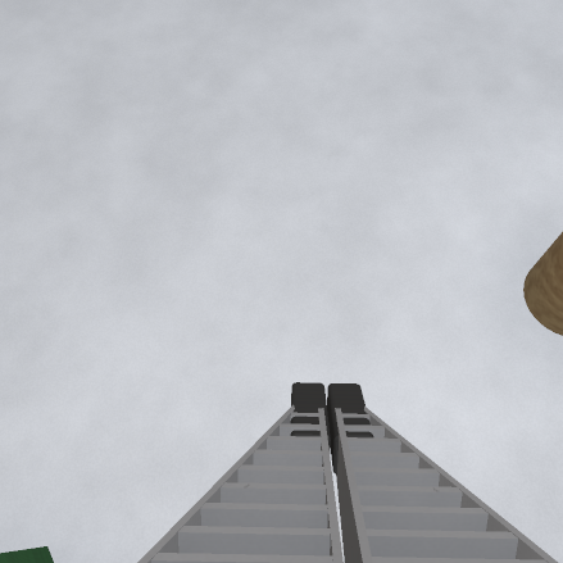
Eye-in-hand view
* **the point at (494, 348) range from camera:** 0.20m
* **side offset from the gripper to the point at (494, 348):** 0.07m to the right
